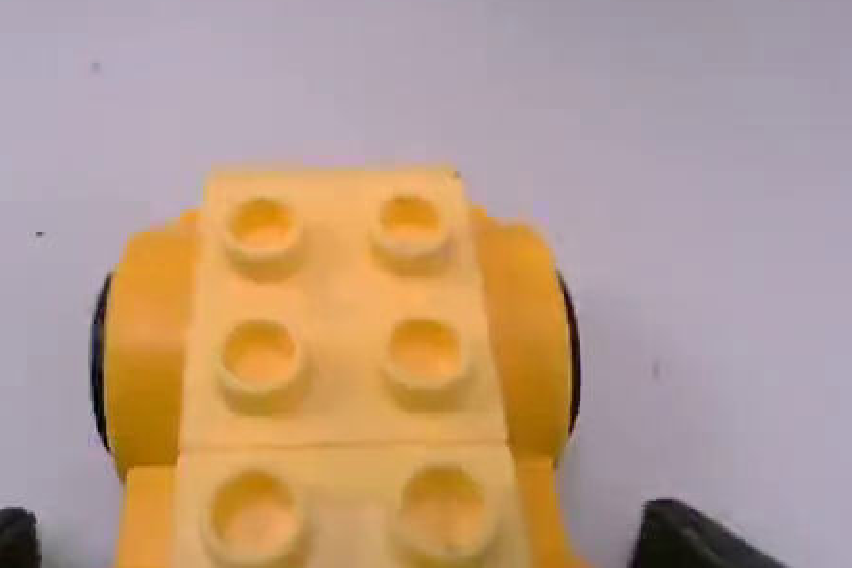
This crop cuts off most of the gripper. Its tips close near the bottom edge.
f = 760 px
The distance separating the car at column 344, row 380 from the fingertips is 0.031 meters.
